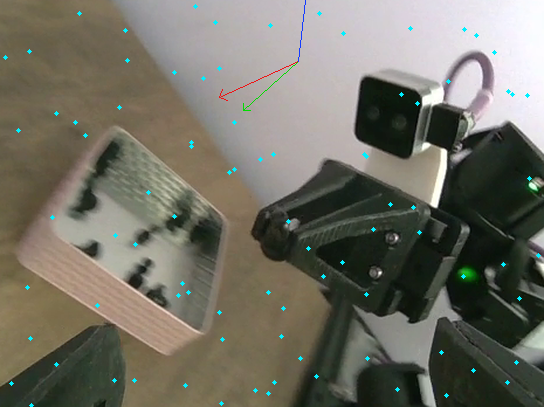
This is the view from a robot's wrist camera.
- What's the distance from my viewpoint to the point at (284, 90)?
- 732 millimeters.
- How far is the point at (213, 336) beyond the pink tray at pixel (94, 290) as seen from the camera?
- 119 millimeters.
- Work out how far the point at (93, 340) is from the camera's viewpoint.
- 83 millimeters.
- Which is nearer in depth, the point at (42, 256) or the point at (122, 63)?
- The point at (42, 256).
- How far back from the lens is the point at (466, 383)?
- 79 millimeters.
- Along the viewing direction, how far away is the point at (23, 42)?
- 508 millimeters.
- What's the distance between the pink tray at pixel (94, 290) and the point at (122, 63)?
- 380 millimeters.
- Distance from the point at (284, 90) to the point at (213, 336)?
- 405 millimeters.
